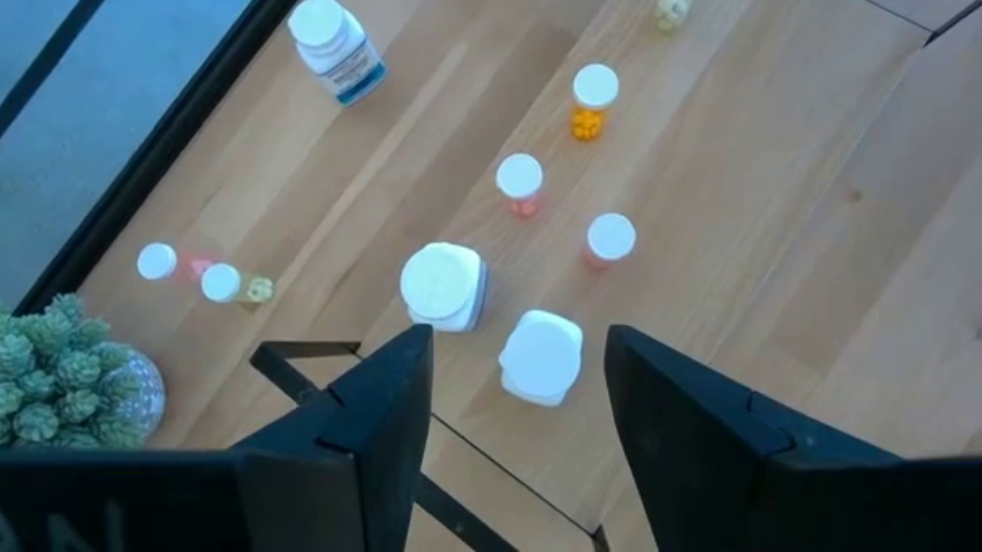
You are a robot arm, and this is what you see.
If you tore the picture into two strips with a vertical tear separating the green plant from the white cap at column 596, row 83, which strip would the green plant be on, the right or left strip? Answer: Left.
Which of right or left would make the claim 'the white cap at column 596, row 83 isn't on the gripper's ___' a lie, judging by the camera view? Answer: Right.
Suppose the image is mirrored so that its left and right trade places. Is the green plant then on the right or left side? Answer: Right.
